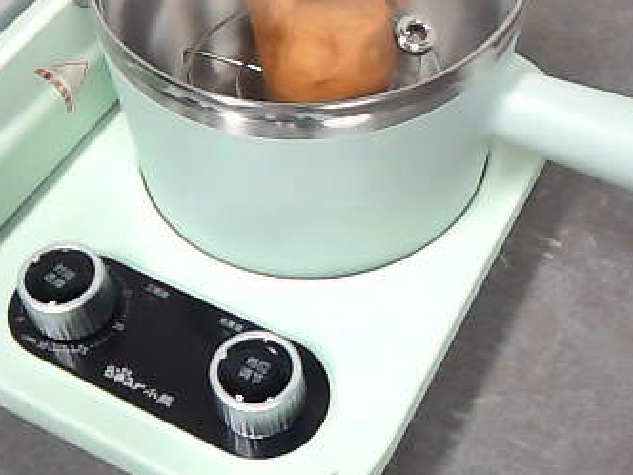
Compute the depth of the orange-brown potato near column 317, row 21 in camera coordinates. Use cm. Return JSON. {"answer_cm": 31.5}
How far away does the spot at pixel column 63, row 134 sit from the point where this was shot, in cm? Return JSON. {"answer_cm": 37.2}
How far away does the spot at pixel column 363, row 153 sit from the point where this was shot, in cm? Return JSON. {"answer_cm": 28.9}
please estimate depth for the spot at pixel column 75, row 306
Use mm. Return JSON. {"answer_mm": 312}
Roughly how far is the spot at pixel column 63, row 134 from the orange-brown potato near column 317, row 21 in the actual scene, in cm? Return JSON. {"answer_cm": 12.7}
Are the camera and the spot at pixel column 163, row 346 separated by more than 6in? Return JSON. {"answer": true}
